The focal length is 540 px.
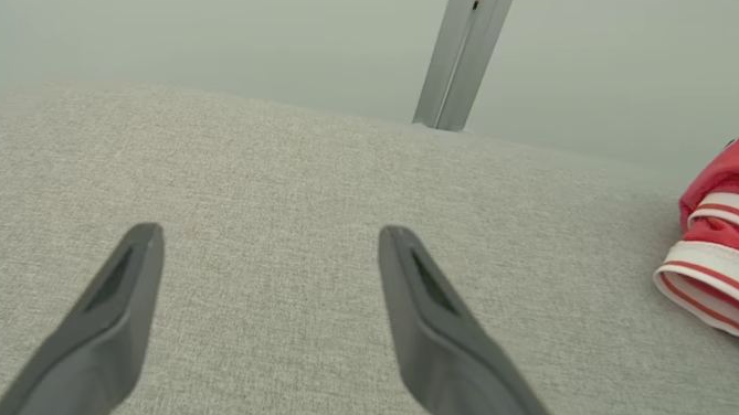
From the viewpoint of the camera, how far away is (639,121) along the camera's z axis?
0.80 metres

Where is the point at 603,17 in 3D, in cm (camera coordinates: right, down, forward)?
(27.7, -23.1, 72.3)

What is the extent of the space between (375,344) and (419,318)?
160 millimetres

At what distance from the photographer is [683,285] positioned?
0.31 metres

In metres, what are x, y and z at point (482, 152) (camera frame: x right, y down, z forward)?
(0.083, -0.042, 0.438)

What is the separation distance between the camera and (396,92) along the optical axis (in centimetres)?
76.4

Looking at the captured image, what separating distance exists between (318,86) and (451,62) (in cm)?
17.5

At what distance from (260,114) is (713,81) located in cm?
62.7

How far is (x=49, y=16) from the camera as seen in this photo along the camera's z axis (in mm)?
678

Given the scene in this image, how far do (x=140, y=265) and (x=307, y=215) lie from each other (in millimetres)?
218

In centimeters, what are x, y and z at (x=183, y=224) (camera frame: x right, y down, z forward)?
(-9.8, 0.9, 27.5)

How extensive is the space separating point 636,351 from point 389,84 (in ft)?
1.79

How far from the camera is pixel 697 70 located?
0.76m

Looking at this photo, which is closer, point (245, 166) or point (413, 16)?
point (245, 166)

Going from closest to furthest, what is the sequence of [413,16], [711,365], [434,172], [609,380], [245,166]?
[609,380] → [711,365] → [245,166] → [434,172] → [413,16]

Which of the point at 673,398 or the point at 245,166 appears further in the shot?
the point at 245,166

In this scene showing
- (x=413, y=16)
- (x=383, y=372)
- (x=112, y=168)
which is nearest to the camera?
(x=383, y=372)

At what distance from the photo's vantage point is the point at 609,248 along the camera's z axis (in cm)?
34.7

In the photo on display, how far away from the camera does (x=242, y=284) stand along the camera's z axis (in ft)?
0.82

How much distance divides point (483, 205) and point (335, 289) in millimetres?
135

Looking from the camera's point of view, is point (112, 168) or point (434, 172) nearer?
point (112, 168)

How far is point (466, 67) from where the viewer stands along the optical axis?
0.75m

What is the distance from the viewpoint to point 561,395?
243 millimetres
